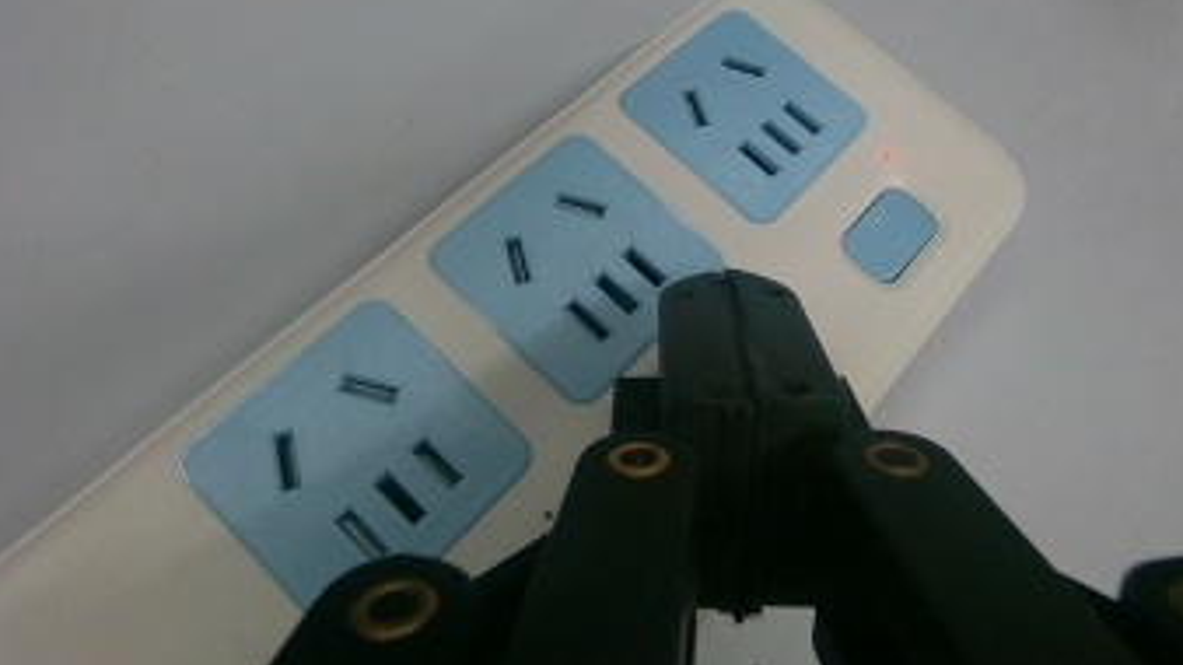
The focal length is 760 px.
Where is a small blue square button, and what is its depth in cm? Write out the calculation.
Position in the image: (890, 236)
Opposite edges: (866, 211), (915, 261)
Span in pixels = √((915 - 866)² + (261 - 211)²) = 70 px
Real span ≈ 1.2 cm
Distance = focal length · real span / span in pixels = 760 · 1.2 / 70 = 13.0 cm
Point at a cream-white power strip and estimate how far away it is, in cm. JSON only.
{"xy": [488, 306], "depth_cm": 11.2}
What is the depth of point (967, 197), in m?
0.134
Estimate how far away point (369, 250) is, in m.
0.145
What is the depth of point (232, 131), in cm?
15.0
